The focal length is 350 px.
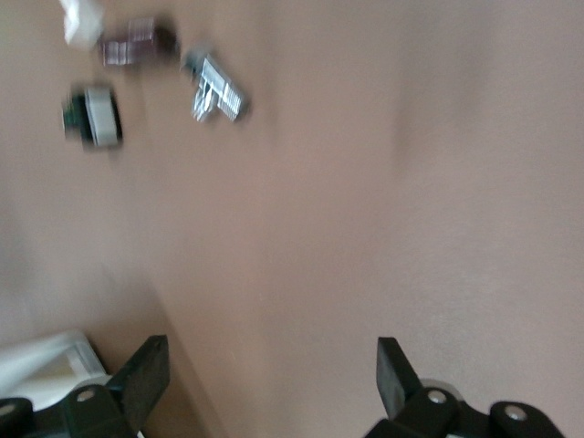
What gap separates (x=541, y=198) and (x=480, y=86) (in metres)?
0.082

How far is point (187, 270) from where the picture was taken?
358mm

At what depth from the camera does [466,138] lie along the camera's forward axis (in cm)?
23.0

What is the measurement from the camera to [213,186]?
31.5 cm

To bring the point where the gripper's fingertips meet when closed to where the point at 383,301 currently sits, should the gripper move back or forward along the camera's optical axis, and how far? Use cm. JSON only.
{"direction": "forward", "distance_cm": 12.3}

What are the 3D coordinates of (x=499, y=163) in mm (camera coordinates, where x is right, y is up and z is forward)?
(133, 38, 227)

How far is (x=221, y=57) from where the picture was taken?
27.6cm

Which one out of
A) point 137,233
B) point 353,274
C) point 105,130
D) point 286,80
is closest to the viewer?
point 286,80

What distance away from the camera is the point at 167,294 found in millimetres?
379

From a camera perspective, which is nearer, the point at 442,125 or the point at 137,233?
the point at 442,125

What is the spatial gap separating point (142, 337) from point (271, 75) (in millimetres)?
333

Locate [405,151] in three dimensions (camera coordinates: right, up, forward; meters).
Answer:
(0.077, 0.050, 0.247)

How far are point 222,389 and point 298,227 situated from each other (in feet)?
0.732

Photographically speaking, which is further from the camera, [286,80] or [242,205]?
[242,205]

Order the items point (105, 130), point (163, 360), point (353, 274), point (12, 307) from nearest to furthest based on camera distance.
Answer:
point (163, 360), point (353, 274), point (105, 130), point (12, 307)

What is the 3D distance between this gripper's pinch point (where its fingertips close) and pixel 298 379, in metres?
0.204

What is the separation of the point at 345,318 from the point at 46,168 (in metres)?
0.362

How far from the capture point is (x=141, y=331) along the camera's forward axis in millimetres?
416

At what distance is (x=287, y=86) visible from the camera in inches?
10.37

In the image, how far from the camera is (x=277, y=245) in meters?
0.308

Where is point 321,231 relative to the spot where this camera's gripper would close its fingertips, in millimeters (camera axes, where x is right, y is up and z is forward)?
(32, 55, 124)

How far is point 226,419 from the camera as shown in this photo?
1.337 ft

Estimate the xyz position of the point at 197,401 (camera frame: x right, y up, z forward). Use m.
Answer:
(-0.116, -0.212, 0.418)

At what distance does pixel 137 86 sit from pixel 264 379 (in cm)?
30.8

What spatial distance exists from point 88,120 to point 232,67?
0.143 metres

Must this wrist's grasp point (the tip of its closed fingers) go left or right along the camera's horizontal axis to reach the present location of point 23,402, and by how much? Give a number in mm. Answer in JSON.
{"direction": "left", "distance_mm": 66}

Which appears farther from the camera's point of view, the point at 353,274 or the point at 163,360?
the point at 353,274
